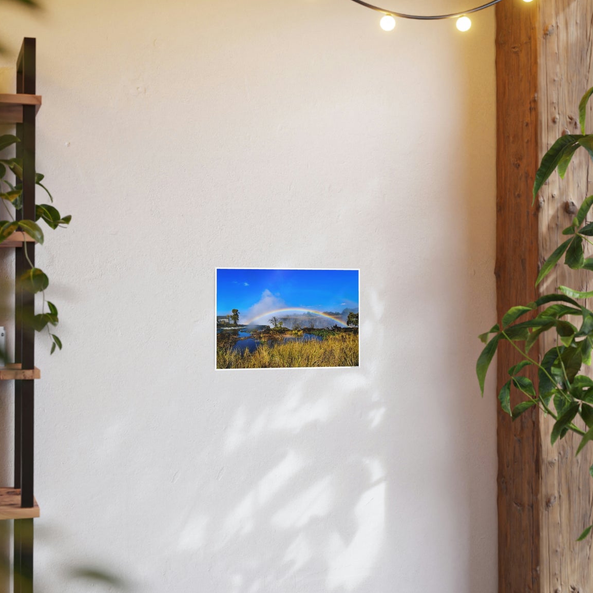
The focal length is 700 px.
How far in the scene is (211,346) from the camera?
288cm

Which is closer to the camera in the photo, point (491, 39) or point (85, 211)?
point (85, 211)

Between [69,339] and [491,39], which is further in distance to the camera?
[491,39]

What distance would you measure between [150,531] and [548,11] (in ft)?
8.83

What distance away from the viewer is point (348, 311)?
10.00ft

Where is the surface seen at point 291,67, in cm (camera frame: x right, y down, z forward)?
(-2, -98, 301)

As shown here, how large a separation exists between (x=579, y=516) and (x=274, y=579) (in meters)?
1.29

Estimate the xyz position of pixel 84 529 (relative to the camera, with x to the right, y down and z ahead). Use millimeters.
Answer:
(-812, 893, 2688)

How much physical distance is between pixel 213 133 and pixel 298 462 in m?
1.42

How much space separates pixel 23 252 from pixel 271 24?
1.40m

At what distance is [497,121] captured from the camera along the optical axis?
10.7ft

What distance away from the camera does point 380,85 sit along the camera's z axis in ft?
10.2

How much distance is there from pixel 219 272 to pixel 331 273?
49cm

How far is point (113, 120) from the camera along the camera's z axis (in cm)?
280

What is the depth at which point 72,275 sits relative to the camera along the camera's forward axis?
8.97ft

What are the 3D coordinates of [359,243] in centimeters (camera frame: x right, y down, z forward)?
(27, -23, 308)

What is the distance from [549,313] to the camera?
227 cm

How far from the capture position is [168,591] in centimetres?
276

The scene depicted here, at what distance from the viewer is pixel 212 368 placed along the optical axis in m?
2.88

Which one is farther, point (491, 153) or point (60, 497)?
point (491, 153)

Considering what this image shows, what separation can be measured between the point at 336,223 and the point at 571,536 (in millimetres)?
1629
